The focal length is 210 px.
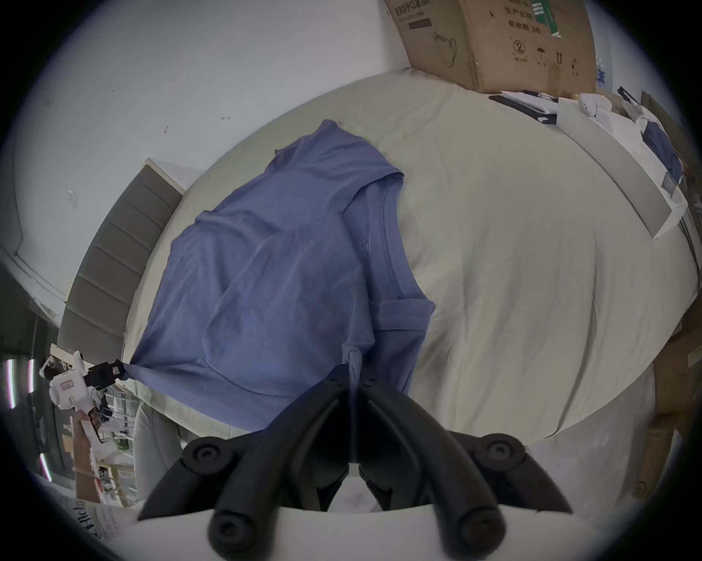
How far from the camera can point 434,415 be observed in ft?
0.401

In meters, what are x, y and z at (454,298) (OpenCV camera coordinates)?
(0.083, 0.014, 0.154)

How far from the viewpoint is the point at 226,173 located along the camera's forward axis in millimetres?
583

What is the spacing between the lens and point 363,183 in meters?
0.236

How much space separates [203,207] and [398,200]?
0.613m

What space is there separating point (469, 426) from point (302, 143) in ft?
1.677

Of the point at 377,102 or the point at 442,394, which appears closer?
the point at 442,394

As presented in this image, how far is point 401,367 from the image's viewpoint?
14.3 centimetres

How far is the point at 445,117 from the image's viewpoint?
0.270 meters

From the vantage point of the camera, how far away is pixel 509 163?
0.185 metres

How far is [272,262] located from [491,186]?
265 mm

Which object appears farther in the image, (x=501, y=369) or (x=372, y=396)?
(x=501, y=369)

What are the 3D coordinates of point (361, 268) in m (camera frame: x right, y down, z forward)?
(0.010, -0.011, 0.187)

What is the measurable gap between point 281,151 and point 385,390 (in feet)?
1.559

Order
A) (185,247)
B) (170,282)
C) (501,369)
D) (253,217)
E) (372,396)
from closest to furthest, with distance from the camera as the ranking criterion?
(372,396) < (501,369) < (253,217) < (170,282) < (185,247)

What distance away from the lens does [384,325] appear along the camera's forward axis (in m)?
0.160

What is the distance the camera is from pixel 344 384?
8.4 centimetres

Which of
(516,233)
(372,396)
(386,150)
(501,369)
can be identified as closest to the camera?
(372,396)

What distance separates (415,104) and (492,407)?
1.714 feet

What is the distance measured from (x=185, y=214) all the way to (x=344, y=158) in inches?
28.99

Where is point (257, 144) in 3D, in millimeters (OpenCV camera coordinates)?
(-337, -493, 600)

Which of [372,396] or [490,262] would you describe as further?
[490,262]

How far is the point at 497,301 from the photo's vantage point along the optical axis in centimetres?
13.8
